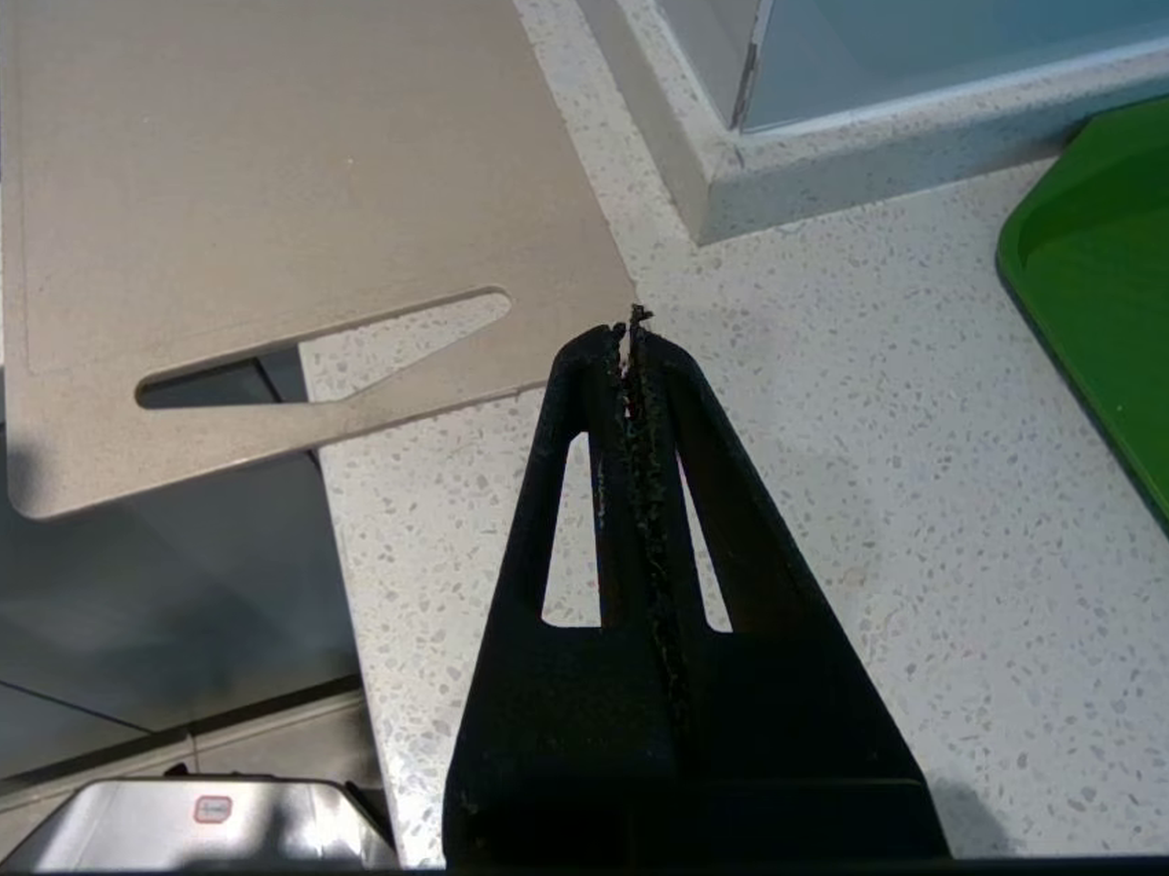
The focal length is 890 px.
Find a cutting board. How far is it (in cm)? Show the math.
Pixel: (293, 171)
Edges: (3, 205), (591, 193)
Size in pixels = √((591 − 3)² + (205 − 193)²) = 588 px
Real size ≈ 25.5 cm
Distance = focal length × real size / size in pixels = 890 × 25.5 / 588 = 38.6 cm
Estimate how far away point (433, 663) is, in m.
0.291
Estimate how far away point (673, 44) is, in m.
0.341
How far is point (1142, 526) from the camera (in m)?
0.309
